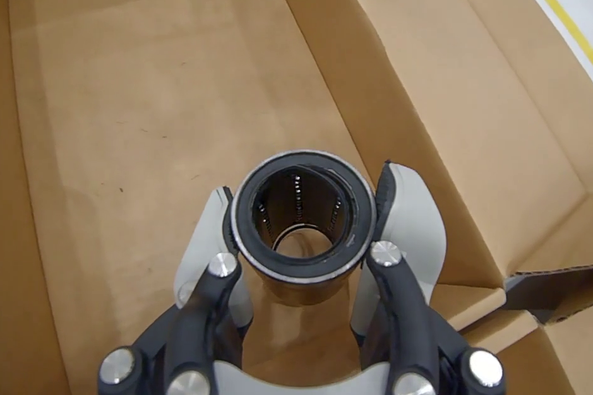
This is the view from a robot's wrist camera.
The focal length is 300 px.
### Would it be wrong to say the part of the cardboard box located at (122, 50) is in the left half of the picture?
no

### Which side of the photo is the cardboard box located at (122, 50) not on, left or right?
right

